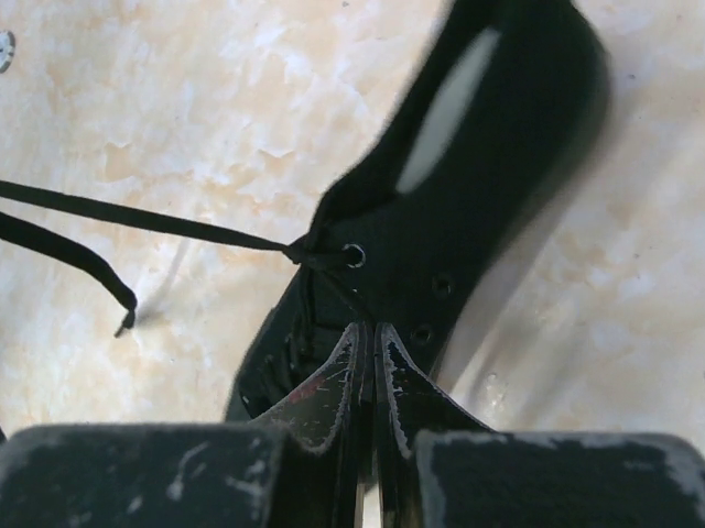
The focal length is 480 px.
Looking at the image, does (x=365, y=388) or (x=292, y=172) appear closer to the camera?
(x=365, y=388)

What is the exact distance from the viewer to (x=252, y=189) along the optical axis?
0.281 metres

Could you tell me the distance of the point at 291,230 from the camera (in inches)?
10.36

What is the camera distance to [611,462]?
0.031m

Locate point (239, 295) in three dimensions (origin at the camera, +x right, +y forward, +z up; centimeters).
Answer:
(-6.4, 28.0, -1.8)

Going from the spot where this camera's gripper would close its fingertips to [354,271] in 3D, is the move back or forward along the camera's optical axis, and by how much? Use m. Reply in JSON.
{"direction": "forward", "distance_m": 0.033}

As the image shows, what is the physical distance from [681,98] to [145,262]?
310 mm

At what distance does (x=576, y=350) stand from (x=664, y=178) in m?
0.074

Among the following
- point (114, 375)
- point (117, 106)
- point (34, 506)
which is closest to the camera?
point (34, 506)

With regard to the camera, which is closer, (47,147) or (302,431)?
(302,431)

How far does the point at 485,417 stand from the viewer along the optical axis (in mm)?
200

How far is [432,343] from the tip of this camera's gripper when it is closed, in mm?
50

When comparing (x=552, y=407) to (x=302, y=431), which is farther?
(x=552, y=407)

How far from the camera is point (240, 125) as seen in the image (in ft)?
0.957

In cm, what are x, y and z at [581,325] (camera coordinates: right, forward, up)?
(9.1, 18.3, -2.4)

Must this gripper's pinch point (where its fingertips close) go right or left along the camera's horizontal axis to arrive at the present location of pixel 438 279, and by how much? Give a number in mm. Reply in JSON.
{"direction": "right", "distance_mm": 27}

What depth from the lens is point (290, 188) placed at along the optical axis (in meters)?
0.267

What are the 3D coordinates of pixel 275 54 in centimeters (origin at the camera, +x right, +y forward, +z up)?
(-4.4, 28.2, 12.2)

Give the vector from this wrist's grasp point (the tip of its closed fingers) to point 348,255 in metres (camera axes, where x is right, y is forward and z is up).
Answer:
(-0.008, 0.033, 0.025)

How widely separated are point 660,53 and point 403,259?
12.8cm

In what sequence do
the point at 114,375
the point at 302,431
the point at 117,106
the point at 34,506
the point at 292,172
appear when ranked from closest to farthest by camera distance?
the point at 34,506 → the point at 302,431 → the point at 292,172 → the point at 114,375 → the point at 117,106

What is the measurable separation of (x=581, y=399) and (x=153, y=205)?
0.282 metres

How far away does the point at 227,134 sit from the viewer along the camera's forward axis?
29.7 cm

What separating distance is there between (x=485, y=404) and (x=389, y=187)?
0.330 feet

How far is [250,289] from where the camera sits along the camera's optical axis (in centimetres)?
27.6

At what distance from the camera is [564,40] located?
0.178 metres

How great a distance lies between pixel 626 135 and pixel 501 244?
0.211ft
